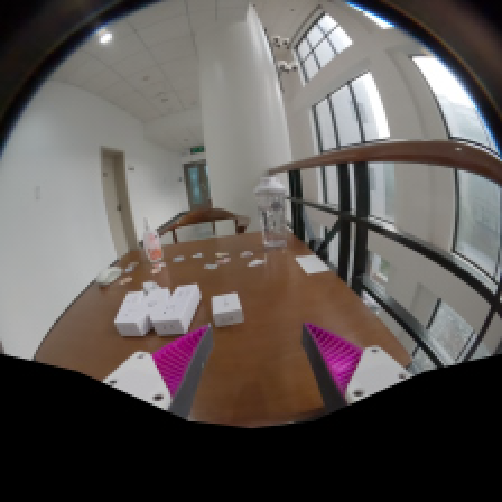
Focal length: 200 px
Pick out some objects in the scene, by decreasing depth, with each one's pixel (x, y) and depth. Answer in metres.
- brown wooden chair: [198, 216], 1.279 m
- white glue bottle: [151, 243], 0.569 m
- clear plastic bottle: [270, 193], 0.514 m
- white computer mouse: [110, 274], 0.478 m
- small paper piece: [308, 263], 0.471 m
- white box: [155, 299], 0.320 m
- white box: [227, 310], 0.284 m
- white box: [169, 319], 0.263 m
- white box: [133, 319], 0.262 m

